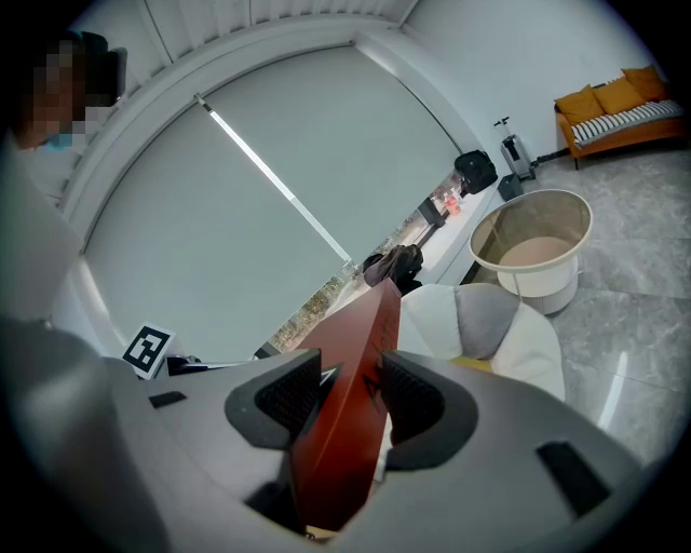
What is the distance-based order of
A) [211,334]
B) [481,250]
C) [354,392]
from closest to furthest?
[354,392] → [481,250] → [211,334]

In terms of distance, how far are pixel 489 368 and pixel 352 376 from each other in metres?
0.704

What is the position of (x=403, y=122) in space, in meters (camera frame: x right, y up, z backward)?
(0.464, 1.304, -1.107)

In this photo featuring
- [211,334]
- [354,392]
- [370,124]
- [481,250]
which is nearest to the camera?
[354,392]

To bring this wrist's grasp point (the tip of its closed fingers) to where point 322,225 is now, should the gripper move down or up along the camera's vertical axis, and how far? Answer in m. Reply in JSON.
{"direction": "up", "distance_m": 0.328}

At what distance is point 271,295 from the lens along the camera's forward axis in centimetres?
90.5

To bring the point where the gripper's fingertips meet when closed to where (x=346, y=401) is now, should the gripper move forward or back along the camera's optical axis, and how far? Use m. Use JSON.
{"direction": "back", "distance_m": 0.021}

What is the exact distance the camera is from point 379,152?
3.447 feet

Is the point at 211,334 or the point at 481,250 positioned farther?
the point at 211,334

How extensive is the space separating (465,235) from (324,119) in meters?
1.336

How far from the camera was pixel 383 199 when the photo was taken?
1.072 meters

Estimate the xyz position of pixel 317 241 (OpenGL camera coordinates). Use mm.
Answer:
(-197, 175, -965)

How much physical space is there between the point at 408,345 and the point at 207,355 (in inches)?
48.50

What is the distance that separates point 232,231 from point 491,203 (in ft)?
6.705

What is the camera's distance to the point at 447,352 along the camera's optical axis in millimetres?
627

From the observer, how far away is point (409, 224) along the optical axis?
1.365 meters

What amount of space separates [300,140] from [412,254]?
105.2 cm

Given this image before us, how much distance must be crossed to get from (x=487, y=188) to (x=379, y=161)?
1056mm

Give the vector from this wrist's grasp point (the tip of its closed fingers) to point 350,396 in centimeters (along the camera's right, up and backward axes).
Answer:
(0.7, -2.8, 1.7)

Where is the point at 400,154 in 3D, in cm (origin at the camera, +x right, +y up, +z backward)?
(38.9, 91.1, -110.2)

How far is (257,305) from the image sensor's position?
34.80 inches

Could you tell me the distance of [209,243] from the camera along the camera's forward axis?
78.7 centimetres

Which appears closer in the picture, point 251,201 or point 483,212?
point 251,201

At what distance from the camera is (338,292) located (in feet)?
4.149

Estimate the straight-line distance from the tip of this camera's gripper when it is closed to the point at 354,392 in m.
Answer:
0.033

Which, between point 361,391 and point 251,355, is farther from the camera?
point 251,355

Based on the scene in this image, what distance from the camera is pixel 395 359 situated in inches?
3.63
